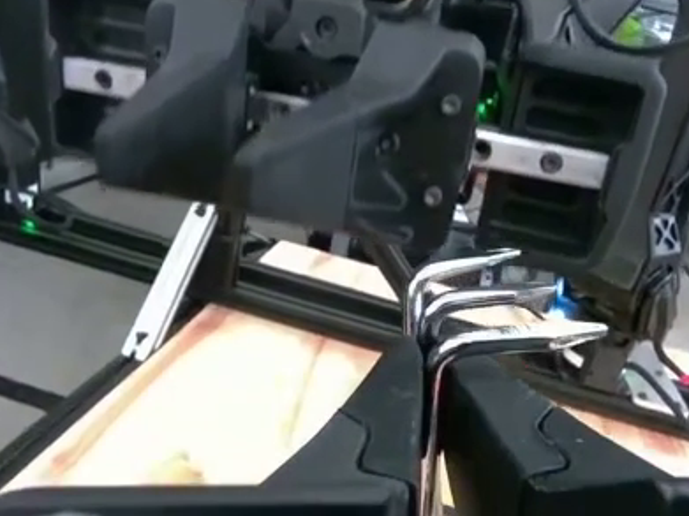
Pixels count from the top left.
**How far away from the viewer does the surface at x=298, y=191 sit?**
Roughly 117 mm.

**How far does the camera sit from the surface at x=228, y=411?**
Roughly 415 mm.

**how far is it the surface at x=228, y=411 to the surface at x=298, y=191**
Roughly 331 mm.

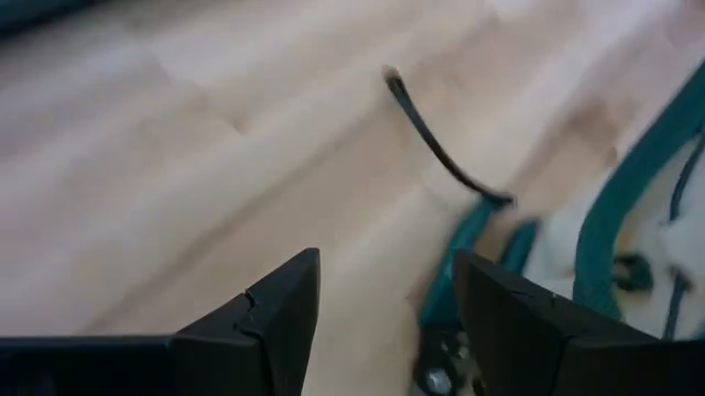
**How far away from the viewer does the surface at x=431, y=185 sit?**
Roughly 232 mm.

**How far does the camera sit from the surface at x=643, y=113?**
Roughly 309 mm.

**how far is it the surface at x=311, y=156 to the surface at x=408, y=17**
Roughly 135 mm.

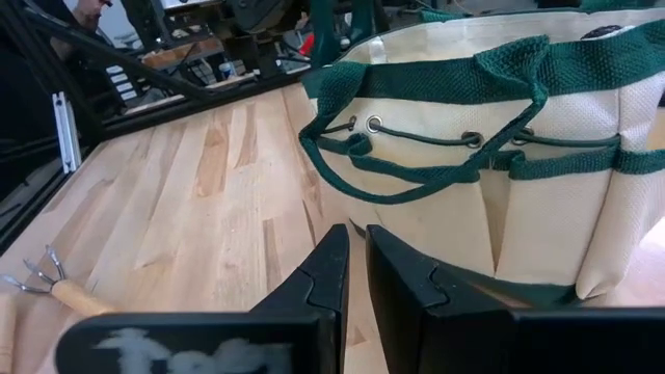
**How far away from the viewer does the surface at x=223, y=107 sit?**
Roughly 661 mm.

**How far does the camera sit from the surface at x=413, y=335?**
Roughly 66 mm.

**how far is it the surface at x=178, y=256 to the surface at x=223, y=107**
Roughly 405 mm.

